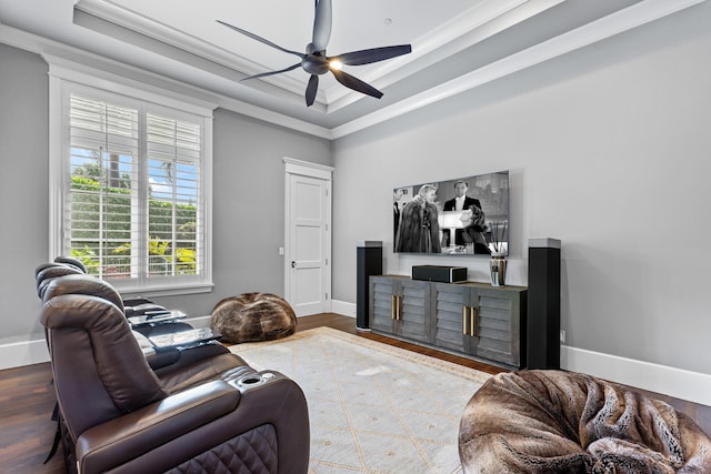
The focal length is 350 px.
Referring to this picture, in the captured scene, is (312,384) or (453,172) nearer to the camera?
(312,384)

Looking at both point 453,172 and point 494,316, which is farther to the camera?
point 453,172

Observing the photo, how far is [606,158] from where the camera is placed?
3.31 metres

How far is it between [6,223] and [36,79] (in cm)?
147

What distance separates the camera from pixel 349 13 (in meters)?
3.46

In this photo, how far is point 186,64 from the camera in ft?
13.3

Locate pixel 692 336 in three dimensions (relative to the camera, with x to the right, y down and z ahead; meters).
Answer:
(2.70, 0.80, 2.84)

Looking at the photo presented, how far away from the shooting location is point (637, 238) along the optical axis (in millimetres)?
3113

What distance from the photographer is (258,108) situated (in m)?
5.23

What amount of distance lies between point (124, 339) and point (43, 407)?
225 centimetres

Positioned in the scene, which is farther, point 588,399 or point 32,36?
point 32,36

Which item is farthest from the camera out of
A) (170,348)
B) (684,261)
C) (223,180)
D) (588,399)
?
(223,180)

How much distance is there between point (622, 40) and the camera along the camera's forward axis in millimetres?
3211

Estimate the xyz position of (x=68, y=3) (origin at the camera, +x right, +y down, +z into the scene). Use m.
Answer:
(-2.47, -2.00, 3.05)

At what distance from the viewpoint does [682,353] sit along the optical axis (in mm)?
2877

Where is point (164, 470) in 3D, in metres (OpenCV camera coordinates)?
(-0.64, 0.78, 1.19)

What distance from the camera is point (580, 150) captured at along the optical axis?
346cm

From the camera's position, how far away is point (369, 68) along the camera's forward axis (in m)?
4.51

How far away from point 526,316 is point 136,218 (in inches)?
173

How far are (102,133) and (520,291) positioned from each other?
4.72 m

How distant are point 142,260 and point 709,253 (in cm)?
548

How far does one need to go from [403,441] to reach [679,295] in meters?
2.58

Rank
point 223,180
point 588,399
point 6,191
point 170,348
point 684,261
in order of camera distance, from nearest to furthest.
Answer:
point 588,399 → point 170,348 → point 684,261 → point 6,191 → point 223,180
